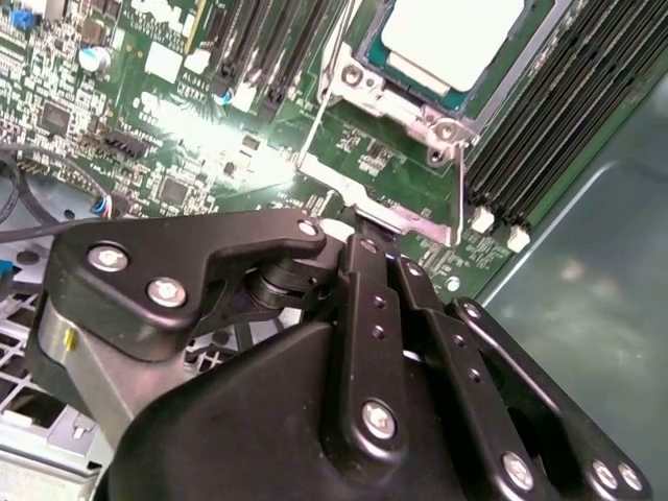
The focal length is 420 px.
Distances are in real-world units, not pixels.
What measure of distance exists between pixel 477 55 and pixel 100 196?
0.17 metres

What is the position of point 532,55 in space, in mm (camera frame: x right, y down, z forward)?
(81, -78, 167)

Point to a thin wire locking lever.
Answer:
(317, 120)

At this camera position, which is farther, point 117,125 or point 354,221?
point 117,125

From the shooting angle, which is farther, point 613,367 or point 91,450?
point 613,367

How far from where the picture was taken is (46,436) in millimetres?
165

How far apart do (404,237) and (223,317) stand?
0.416 feet

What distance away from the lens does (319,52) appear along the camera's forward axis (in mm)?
168

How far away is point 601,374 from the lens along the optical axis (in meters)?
0.19

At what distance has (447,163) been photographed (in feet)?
0.62

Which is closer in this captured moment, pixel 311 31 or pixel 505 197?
pixel 311 31

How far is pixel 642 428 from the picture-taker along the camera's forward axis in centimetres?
20.9

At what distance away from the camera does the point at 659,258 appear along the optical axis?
0.462ft

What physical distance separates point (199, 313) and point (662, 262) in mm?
151

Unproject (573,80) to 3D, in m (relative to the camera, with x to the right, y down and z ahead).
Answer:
(0.100, -0.070, 0.170)

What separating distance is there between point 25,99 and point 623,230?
0.835ft

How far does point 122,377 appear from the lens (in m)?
0.07

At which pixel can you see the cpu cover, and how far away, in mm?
(402, 110), 174 mm

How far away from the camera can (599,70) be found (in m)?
0.17
